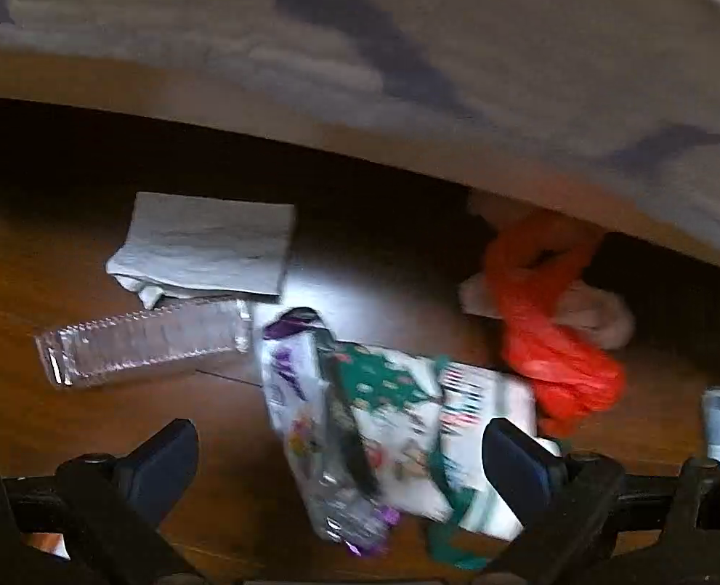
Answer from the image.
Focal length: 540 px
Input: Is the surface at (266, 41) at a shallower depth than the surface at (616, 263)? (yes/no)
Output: yes
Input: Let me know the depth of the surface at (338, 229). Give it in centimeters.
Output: around 41.8 centimeters
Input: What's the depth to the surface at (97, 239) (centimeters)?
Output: around 39.7 centimeters
